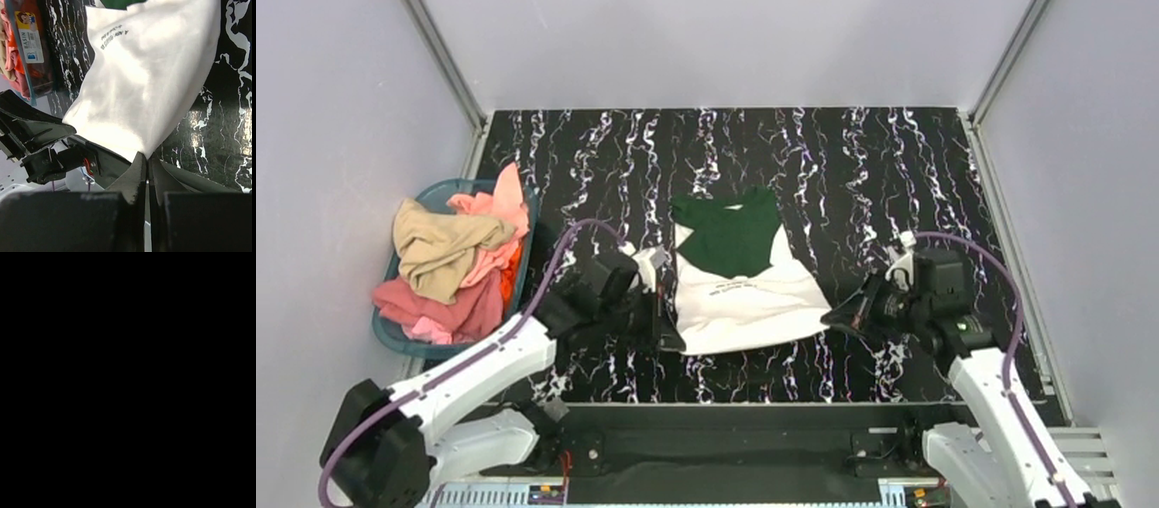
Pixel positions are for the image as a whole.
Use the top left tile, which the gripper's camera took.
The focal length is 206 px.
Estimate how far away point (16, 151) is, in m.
0.321
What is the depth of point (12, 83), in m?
0.623
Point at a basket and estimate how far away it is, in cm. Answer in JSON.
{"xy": [30, 47], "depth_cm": 53.9}
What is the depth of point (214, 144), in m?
0.257
